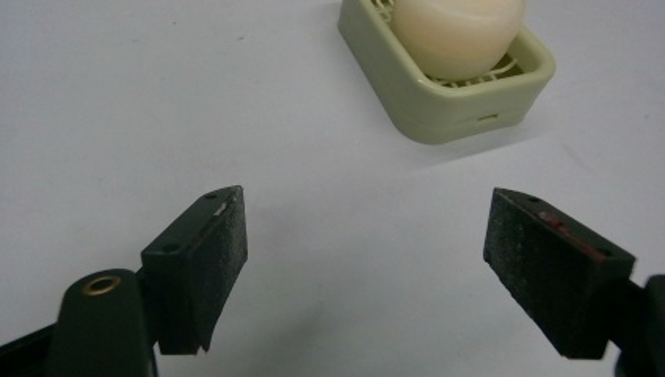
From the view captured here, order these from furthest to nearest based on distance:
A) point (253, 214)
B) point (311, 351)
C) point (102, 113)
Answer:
point (102, 113), point (253, 214), point (311, 351)

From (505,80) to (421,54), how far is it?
44 mm

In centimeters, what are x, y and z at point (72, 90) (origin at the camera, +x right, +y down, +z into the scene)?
(-13.9, -5.3, 18.0)

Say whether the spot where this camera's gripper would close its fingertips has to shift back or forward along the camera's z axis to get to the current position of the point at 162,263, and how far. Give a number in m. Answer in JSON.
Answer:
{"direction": "back", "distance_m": 0.049}

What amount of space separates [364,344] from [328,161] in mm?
86

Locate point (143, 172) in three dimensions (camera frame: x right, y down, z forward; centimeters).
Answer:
(-8.9, -0.8, 15.9)

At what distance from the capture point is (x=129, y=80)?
0.615ft

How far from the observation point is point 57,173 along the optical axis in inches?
6.08

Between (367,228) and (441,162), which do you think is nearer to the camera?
(367,228)

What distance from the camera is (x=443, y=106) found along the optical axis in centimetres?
16.3

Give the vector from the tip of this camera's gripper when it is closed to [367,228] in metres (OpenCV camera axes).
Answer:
(0.006, 0.011, 0.041)

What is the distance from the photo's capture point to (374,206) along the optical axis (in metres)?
0.16

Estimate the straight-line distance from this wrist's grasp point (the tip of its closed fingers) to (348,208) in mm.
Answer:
46

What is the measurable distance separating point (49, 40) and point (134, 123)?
87mm

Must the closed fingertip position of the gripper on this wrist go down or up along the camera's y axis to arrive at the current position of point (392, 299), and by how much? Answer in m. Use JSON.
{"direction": "down", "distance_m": 0.038}

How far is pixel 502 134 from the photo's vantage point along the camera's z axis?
0.631ft

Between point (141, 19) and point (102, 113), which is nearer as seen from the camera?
point (102, 113)

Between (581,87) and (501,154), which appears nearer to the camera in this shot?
(501,154)

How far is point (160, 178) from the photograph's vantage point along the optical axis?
0.16 metres

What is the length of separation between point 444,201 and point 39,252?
0.18 meters

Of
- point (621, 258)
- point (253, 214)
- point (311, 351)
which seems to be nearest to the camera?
point (621, 258)

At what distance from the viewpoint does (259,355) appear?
12.4cm

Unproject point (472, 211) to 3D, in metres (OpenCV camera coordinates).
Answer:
(0.068, 0.011, 0.165)

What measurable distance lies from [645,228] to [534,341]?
0.302ft

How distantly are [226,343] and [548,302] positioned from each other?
0.11m

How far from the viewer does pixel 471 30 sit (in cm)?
16.2

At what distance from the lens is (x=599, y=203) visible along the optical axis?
0.571 feet
